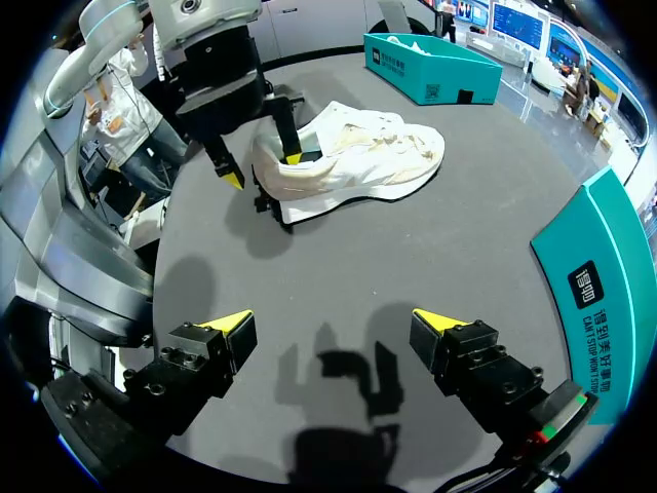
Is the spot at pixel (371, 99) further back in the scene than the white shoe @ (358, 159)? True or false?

true

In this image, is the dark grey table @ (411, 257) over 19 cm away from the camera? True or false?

true

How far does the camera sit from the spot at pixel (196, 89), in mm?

123

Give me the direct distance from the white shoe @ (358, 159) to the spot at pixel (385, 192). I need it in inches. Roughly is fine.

3

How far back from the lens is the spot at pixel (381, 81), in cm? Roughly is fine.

53

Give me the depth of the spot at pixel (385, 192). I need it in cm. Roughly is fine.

29

